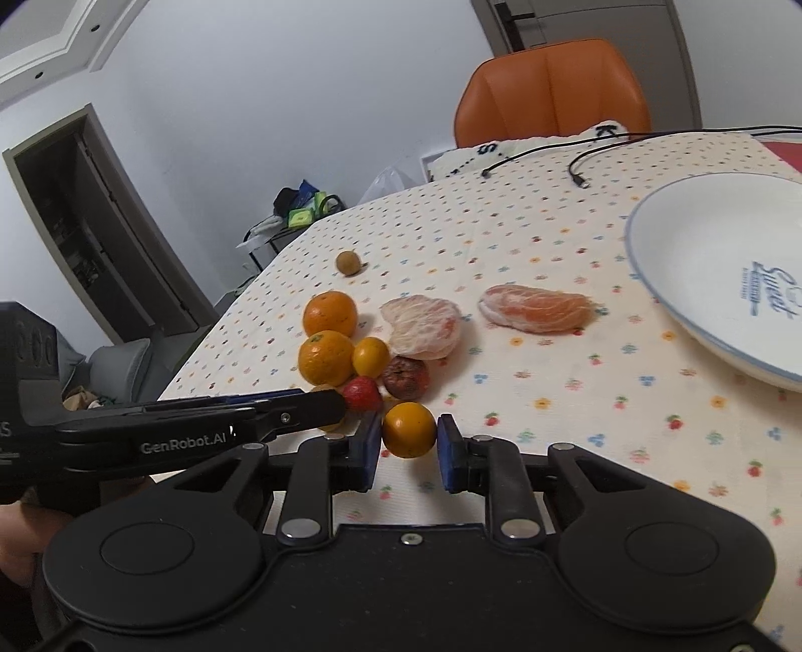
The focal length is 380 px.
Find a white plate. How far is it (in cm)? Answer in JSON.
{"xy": [714, 245], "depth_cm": 18.5}
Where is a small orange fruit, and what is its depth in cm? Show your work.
Position in the image: (330, 311)
Endpoints: (304, 312), (357, 314)
Apparent size = √((357 - 304)² + (314 - 312)²) = 53 px
Real size ≈ 4.0 cm
Distance = focal length × real size / apparent size = 380 × 4.0 / 53 = 28.7 cm
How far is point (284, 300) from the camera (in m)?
0.397
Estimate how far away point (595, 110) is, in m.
0.635
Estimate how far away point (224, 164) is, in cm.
194.1
